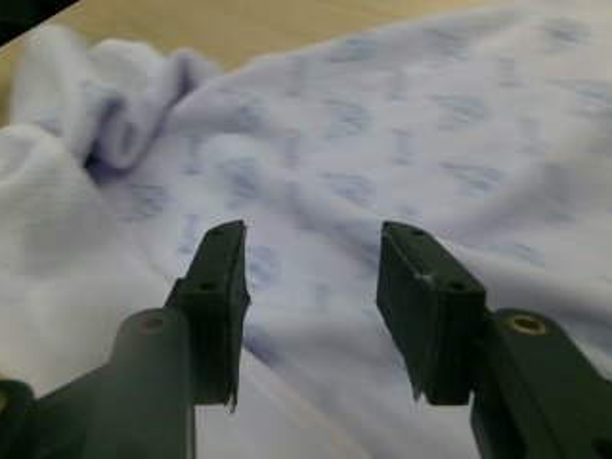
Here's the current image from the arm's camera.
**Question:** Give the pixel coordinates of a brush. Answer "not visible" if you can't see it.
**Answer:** not visible

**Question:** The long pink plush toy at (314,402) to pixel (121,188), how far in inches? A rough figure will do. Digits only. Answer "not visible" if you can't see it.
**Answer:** not visible

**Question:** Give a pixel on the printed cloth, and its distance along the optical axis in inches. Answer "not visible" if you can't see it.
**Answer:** (408,125), 9 in

